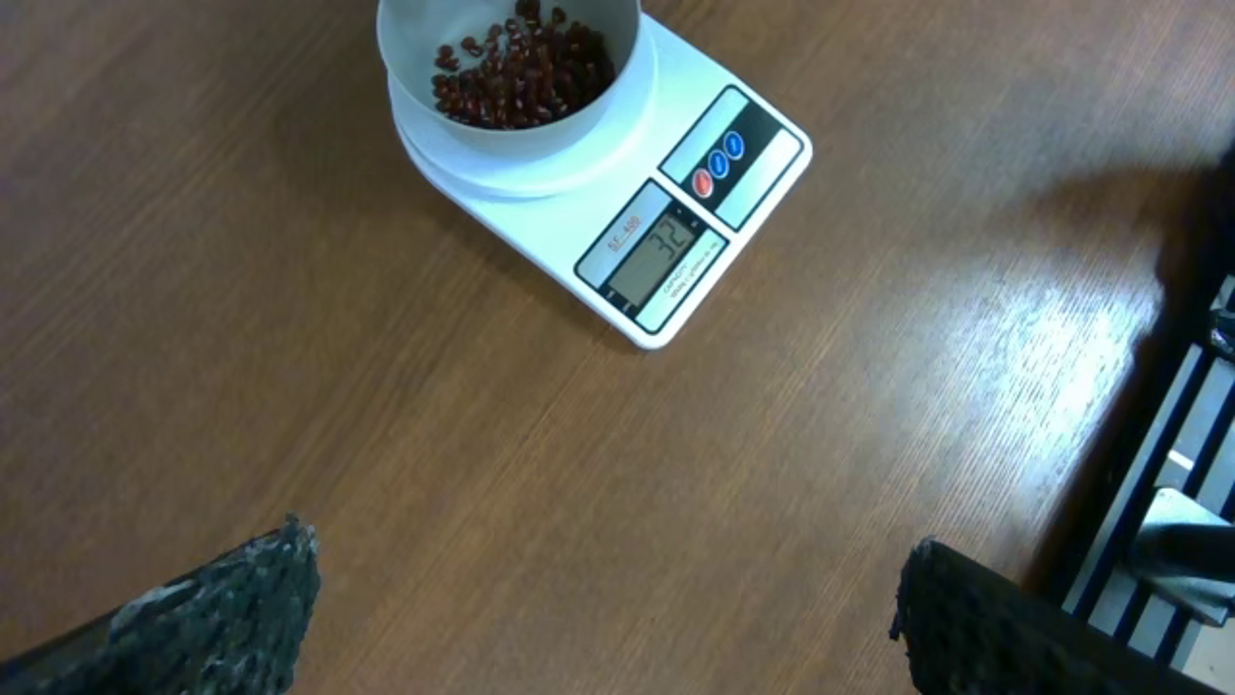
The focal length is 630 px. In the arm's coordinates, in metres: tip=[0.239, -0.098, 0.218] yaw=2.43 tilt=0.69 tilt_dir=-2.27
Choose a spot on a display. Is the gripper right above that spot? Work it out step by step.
Display: pixel (666, 242)
Going straight down, the gripper lands at: (621, 518)
Offset right in the image ≈ 0.023 m
Offset up in the image ≈ 0.142 m
Image right, in the arm's axes = (cos(yaw), sin(yaw)) = (cos(2.43), sin(2.43)) = (-0.757, 0.653)
Image up, in the arm's axes = (-sin(yaw), cos(yaw)) = (-0.653, -0.757)
Move = offset right × image right + offset up × image up = 0.023 × (-0.757, 0.653) + 0.142 × (-0.653, -0.757) = (-0.110, -0.092) m
Goal = tip + move = (0.239, -0.098) + (-0.110, -0.092) = (0.129, -0.190) m
Length of the move = √((-0.110)² + (-0.092)²) = 0.143 m
Lined up (within 0.02 m)? 0.143 ≥ 0.02, so no
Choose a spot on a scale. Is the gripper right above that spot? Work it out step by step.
Scale: pixel (631, 213)
Going straight down, the gripper lands at: (621, 518)
Offset right in the image ≈ 0.004 m
Offset up in the image ≈ 0.156 m
Image right, in the arm's axes = (cos(yaw), sin(yaw)) = (cos(2.43), sin(2.43)) = (-0.757, 0.653)
Image up, in the arm's axes = (-sin(yaw), cos(yaw)) = (-0.653, -0.757)
Move = offset right × image right + offset up × image up = 0.004 × (-0.757, 0.653) + 0.156 × (-0.653, -0.757) = (-0.105, -0.115) m
Goal = tip + move = (0.239, -0.098) + (-0.105, -0.115) = (0.134, -0.213) m
Length of the move = √((-0.105)² + (-0.115)²) = 0.156 m
Lined up (within 0.02 m)? 0.156 ≥ 0.02, so no
